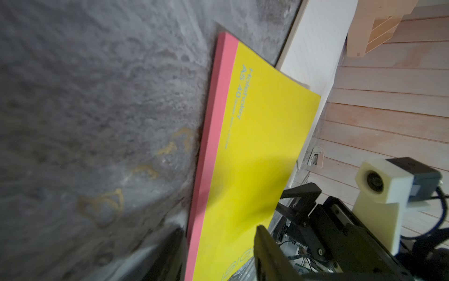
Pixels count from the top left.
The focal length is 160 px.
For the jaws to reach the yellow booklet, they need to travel 29 mm to the right, 57 mm up and 49 mm forward.
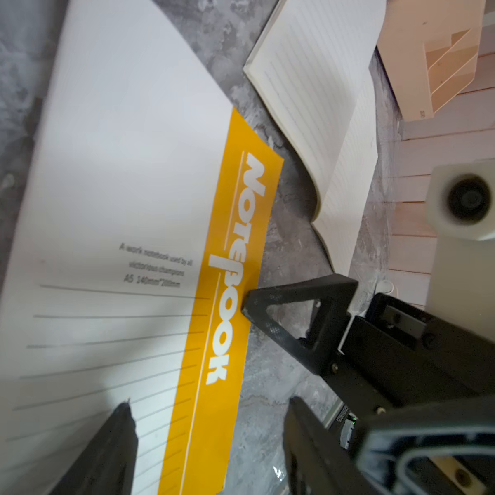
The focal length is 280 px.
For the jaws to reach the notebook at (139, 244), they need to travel 27 mm to the left, 43 mm up and 33 mm forward.
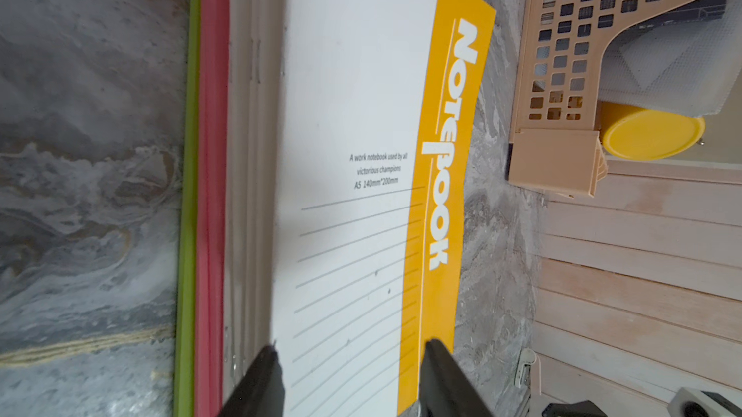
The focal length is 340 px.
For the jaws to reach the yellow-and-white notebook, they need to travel 5 mm to the right, 68 mm up and 66 mm forward.
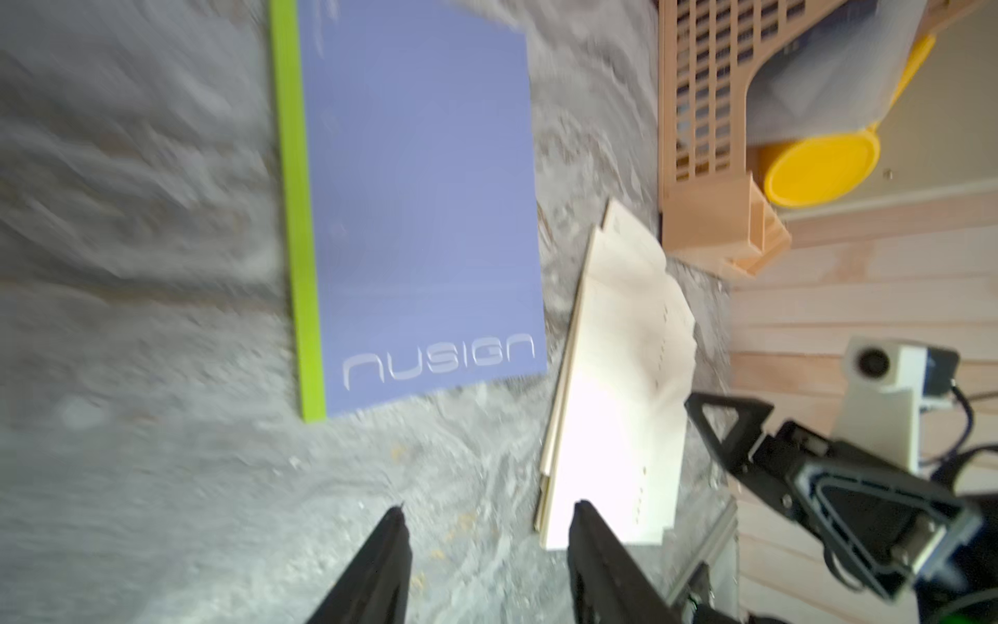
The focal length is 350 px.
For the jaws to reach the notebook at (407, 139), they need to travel 46 mm to the left, 84 mm up and 153 mm forward.
